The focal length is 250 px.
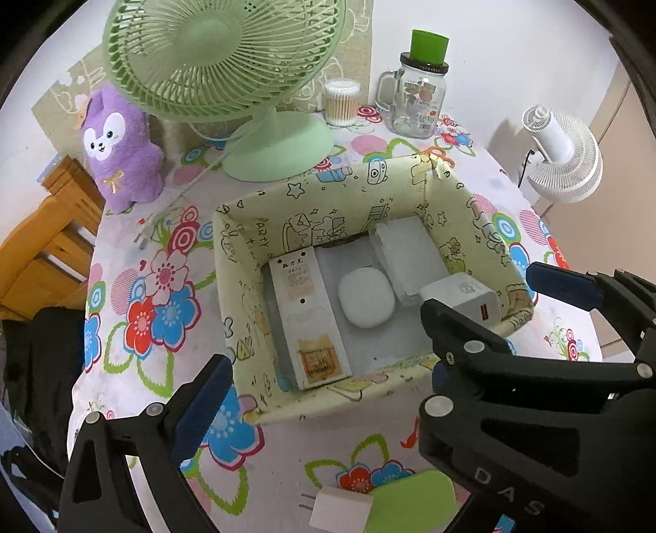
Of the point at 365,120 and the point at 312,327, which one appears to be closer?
the point at 312,327

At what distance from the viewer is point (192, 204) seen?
0.306 meters

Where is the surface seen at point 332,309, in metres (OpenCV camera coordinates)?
(0.002, 0.021, 0.233)

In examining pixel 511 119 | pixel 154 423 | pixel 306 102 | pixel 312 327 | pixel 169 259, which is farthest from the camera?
pixel 511 119

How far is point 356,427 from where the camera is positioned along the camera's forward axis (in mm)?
199

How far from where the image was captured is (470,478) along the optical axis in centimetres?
4.5

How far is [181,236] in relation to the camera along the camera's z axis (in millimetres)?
285

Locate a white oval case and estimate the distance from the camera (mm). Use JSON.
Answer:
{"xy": [366, 299], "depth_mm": 219}

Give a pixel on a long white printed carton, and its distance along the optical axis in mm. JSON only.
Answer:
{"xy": [304, 312], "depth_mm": 211}

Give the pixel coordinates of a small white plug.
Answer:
(340,509)

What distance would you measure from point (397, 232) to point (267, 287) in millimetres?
134

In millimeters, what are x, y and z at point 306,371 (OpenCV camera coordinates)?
(-19, 67, 192)

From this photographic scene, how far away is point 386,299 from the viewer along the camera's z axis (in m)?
0.217

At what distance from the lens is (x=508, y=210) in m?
0.294

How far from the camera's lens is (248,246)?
213mm

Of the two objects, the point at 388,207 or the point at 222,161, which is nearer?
the point at 388,207

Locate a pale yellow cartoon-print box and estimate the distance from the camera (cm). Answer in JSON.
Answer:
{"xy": [246, 295], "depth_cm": 16.9}

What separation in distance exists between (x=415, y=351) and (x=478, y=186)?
272 millimetres

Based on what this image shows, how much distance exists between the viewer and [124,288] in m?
0.257

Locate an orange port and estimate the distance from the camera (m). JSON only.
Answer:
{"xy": [486, 312], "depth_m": 0.145}

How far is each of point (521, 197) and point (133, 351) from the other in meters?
0.600

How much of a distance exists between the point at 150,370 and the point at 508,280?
351 mm
